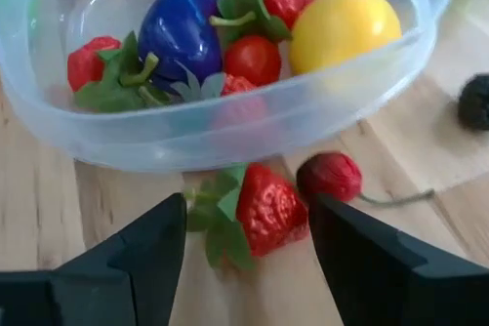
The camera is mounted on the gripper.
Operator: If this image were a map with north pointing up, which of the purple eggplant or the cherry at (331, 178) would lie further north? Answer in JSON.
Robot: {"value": "the purple eggplant"}
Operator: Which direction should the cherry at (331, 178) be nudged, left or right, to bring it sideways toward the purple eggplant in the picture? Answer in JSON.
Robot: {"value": "left"}
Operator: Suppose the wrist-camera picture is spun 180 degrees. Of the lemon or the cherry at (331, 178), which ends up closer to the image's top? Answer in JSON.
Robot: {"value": "the cherry"}
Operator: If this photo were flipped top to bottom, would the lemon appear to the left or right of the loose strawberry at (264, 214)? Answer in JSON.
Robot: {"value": "right"}
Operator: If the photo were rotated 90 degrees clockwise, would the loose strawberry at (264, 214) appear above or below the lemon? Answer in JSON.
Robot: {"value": "above"}
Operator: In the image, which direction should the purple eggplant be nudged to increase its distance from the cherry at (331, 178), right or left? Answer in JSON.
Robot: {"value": "left"}
